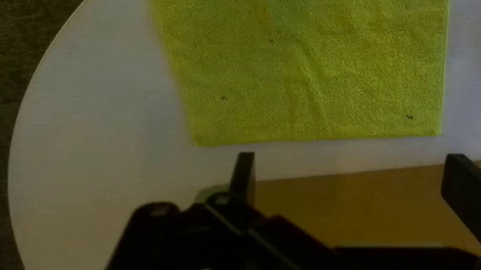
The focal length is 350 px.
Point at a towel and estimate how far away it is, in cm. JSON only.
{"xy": [302, 22], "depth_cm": 45.3}
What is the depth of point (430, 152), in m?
0.54
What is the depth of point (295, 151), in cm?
55.0
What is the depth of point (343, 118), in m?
0.52
